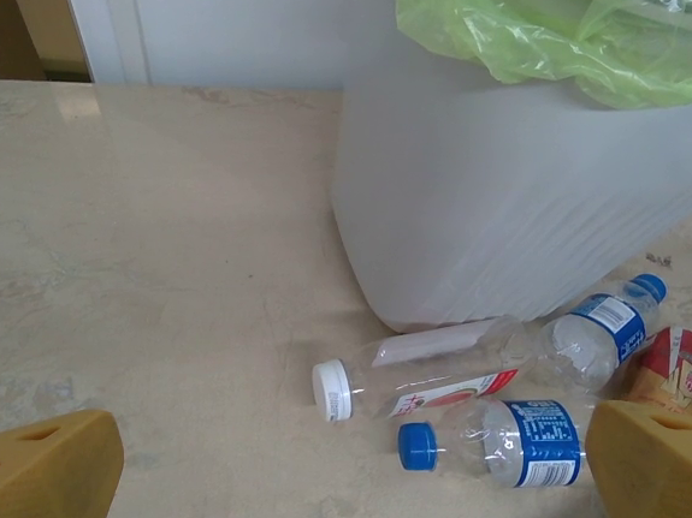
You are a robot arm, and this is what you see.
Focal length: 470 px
**Which direction, right or left, would you tug the light green bag near column 643, row 39 to get it nearer the middle of the image?**
left

**To back away from the light green bag near column 643, row 39, should the gripper move toward the right or left side of the image?**
left

